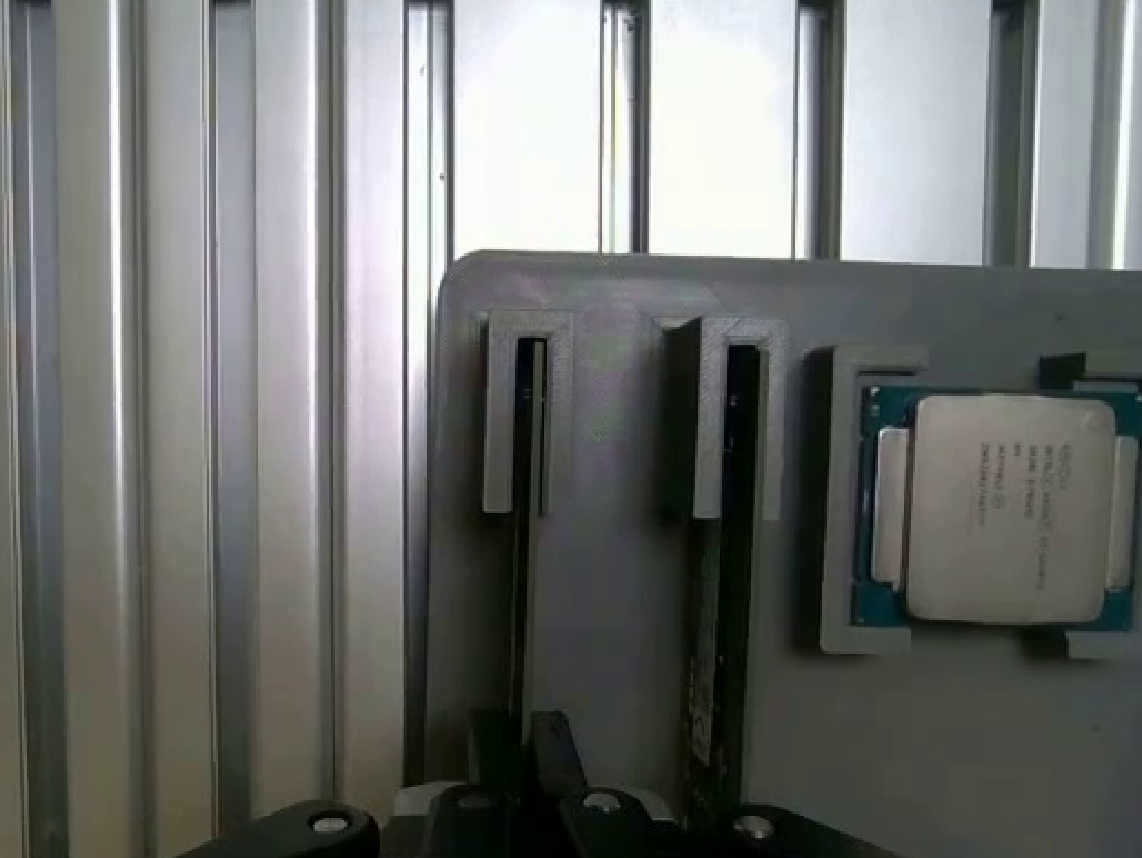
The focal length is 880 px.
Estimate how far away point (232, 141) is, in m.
0.179
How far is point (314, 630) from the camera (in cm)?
18.0
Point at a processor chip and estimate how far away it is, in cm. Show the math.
Location: (998, 523)
Edge pixels: (865, 504), (1132, 512)
Span in pixels = sqrt((1132 - 865)^2 + (512 - 504)^2) = 267 px
True span: about 5.0 cm
Distance = focal length * true span / span in pixels = 880 * 5.0 / 267 = 16.5 cm
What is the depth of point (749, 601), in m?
0.147
